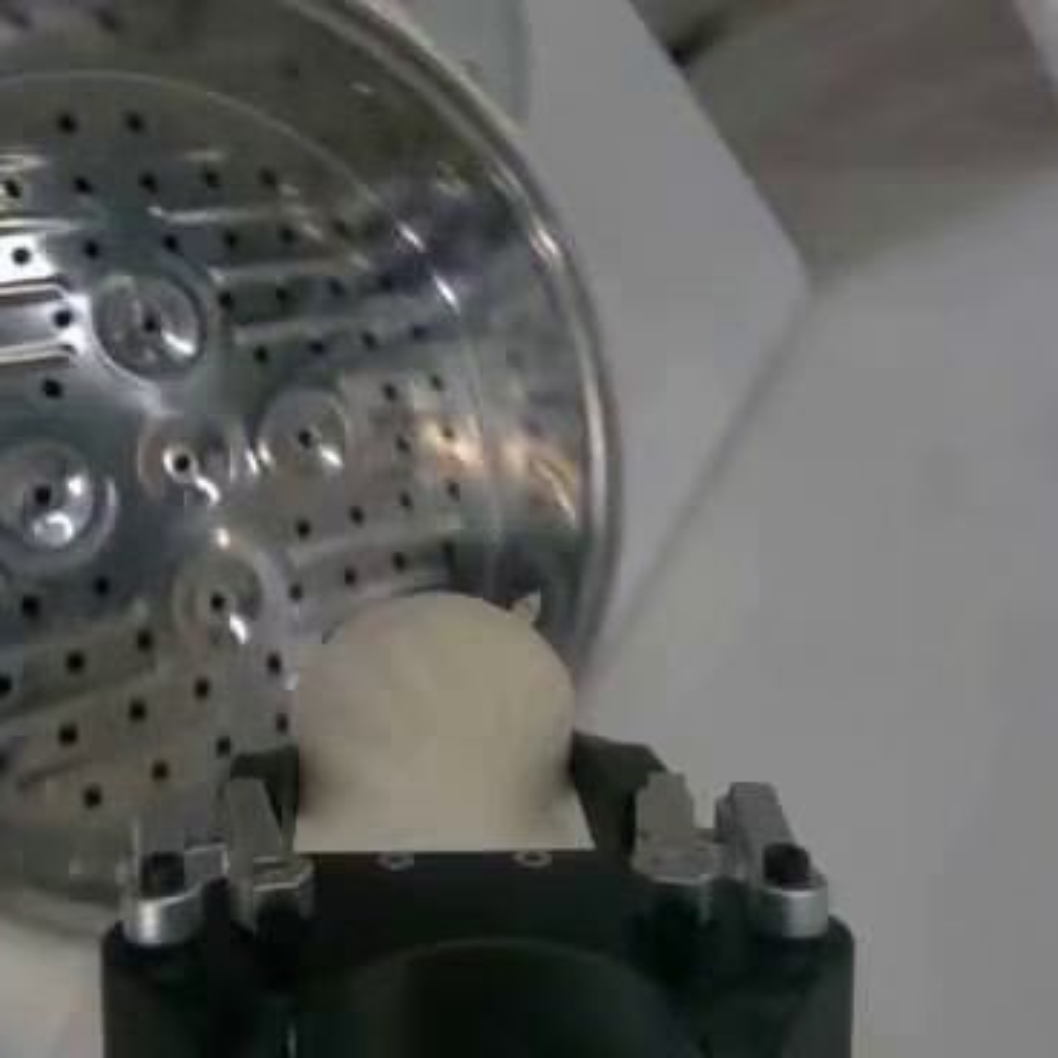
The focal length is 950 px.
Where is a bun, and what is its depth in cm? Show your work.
Location: (435, 705)
Edges: (297, 721), (573, 721)
Apparent size = 573 − 297 = 276 px
Actual size ≈ 6.6 cm
Distance = focal length × actual size ÷ apparent size = 950 × 6.6 ÷ 276 = 22.7 cm
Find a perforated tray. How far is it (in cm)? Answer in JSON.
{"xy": [90, 490], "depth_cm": 32.5}
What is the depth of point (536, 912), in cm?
14.7
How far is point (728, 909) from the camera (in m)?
0.151
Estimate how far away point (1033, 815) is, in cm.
38.6
